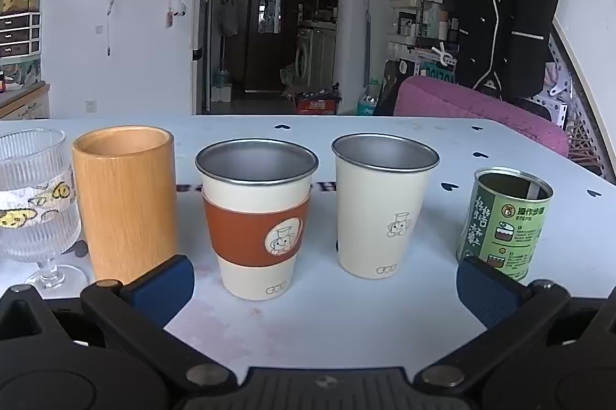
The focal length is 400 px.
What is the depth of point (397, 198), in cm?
28.9
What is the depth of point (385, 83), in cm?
230.7
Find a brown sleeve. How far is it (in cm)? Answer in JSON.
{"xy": [260, 220], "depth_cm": 25.4}
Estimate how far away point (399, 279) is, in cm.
32.7
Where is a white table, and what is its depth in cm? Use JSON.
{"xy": [380, 321], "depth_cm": 27.6}
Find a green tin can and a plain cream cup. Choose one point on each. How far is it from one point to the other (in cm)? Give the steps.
Green tin can: at (505, 223), depth ≈ 30.3 cm
Plain cream cup: at (385, 204), depth ≈ 29.0 cm
Difference across the image ≈ 10.6 cm
Depth difference = 30.3 - 29.0 = 1.3 cm
Straight-line distance = √(difference across the image² + depth difference²) = √(10.6² + 1.3²) = 10.7 cm
